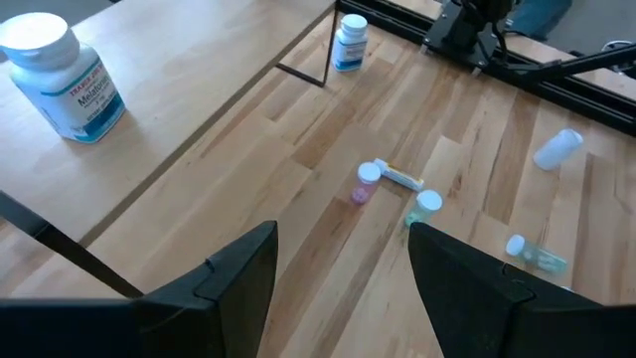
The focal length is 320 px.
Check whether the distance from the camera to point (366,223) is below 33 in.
Yes.
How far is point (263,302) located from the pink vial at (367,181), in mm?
298
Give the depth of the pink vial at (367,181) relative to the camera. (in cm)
37.6
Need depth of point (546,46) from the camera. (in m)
0.648
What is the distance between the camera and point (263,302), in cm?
8.9
